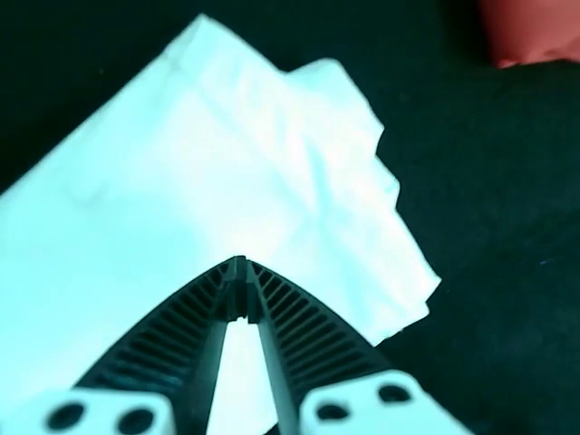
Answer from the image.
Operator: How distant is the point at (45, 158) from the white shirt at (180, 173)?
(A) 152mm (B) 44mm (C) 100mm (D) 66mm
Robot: (D) 66mm
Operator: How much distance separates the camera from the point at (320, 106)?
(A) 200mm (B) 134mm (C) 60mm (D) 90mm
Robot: (A) 200mm
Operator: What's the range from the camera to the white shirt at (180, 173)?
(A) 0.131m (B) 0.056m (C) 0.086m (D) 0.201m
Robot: (D) 0.201m
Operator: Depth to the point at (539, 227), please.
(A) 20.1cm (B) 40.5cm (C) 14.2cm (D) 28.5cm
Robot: (A) 20.1cm
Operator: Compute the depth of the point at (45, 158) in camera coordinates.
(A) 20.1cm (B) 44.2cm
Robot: (A) 20.1cm
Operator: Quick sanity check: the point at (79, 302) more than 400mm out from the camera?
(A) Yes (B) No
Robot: (B) No
